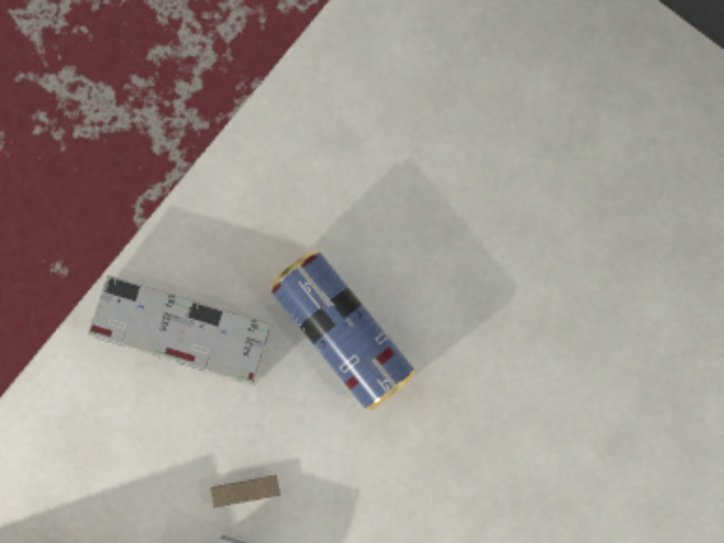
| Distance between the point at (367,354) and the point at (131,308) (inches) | 8 |
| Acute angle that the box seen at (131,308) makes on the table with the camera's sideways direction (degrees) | 16 |
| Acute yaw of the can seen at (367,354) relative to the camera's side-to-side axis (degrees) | 51 |
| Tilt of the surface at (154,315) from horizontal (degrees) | 0 |
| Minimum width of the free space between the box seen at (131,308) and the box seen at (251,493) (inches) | 3 |
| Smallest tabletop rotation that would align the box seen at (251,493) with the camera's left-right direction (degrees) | 11 |
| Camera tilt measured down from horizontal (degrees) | 80 |
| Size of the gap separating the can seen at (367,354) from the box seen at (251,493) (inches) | 4 |
